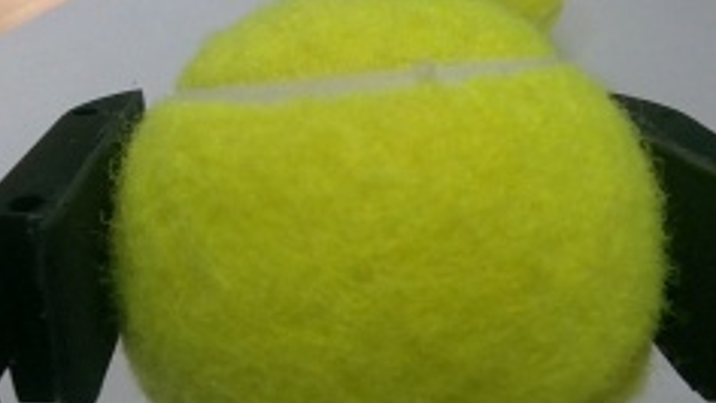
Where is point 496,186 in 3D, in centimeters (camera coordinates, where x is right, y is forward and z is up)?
(1.4, 6.9, 0.2)

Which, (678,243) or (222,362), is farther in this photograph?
(678,243)

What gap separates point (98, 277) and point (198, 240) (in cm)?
2.2

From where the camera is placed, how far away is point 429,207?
0.07 metres

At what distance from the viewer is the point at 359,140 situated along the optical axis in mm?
70

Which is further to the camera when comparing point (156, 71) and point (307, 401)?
point (156, 71)

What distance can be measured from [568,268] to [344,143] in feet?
0.09

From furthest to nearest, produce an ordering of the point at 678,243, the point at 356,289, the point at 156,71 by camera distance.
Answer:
the point at 156,71 > the point at 678,243 > the point at 356,289

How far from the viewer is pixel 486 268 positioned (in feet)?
0.22

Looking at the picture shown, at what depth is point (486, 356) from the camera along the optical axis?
6.8 cm

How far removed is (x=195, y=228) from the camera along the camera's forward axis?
0.235ft

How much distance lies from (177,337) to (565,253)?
4.4 cm

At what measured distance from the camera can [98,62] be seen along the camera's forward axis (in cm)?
31.9

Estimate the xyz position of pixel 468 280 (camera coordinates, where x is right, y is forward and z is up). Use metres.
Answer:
(0.011, 0.068, -0.008)

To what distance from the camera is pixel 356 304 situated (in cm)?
6.7

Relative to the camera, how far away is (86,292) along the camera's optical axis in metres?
0.08

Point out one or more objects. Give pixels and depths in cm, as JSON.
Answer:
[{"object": "ball", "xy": [386, 271], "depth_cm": 6.7}]

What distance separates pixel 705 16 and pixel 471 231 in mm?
333
